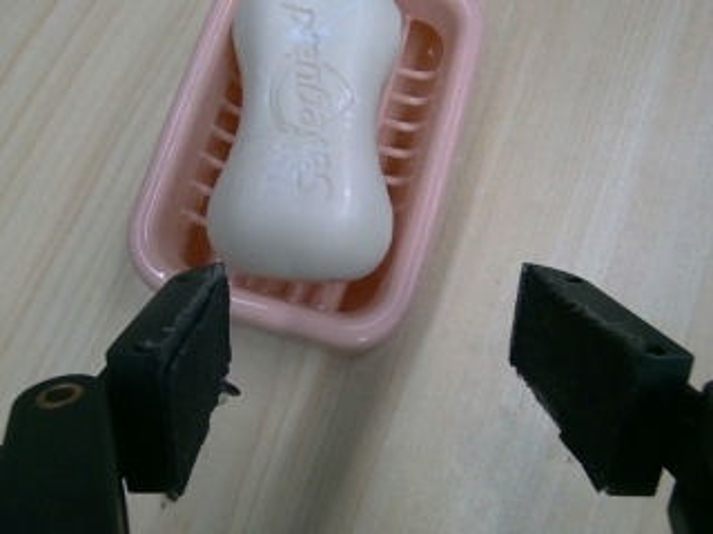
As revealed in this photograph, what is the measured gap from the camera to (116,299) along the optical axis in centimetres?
16.2

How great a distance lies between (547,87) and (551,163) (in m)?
0.03

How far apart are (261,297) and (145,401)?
68 mm

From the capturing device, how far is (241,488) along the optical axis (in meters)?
0.15

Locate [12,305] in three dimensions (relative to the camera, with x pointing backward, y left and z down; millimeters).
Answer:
(-160, 119, 14)

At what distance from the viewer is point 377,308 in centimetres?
13.3

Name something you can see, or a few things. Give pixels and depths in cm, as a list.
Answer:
- pink ribbed soap dish (159, 228): 13.8 cm

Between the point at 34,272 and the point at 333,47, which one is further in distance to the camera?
the point at 34,272

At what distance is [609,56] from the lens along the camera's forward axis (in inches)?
7.30

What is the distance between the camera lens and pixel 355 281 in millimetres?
143

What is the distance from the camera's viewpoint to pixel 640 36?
18.7cm

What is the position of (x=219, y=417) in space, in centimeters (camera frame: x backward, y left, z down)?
(-15.6, 4.5, 4.9)

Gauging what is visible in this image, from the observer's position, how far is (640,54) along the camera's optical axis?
186 mm

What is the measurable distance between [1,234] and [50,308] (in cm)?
3.4

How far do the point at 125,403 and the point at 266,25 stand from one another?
0.347ft

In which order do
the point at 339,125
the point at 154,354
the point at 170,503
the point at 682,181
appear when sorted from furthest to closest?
the point at 682,181
the point at 170,503
the point at 339,125
the point at 154,354

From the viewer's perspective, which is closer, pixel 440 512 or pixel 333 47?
pixel 333 47

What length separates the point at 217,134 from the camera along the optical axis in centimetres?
15.5
